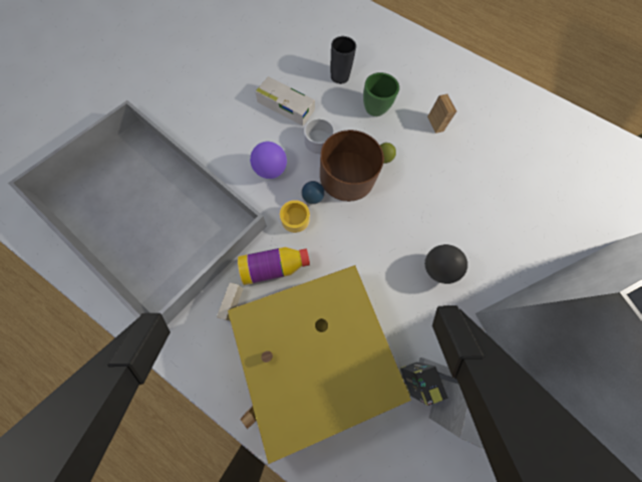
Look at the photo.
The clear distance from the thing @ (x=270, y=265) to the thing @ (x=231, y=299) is 0.6 cm.
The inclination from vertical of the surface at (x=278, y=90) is 90°.
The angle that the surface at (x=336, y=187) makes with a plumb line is 1°.
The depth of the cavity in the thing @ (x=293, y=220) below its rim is 2.1 cm.
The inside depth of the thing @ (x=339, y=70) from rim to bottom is 7.2 cm.
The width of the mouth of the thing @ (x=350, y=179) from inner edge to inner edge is 10.7 cm.
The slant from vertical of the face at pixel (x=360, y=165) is 90°.
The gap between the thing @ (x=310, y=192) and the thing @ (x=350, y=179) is 0.7 cm.
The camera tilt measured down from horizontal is 71°.
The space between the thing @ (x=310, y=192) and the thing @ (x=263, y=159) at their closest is 4.7 cm.
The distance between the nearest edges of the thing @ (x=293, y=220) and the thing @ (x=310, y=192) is 0.7 cm.
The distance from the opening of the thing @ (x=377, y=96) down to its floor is 5.3 cm.
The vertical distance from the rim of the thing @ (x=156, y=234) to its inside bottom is 4.2 cm.
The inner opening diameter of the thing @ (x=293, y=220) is 4.3 cm.
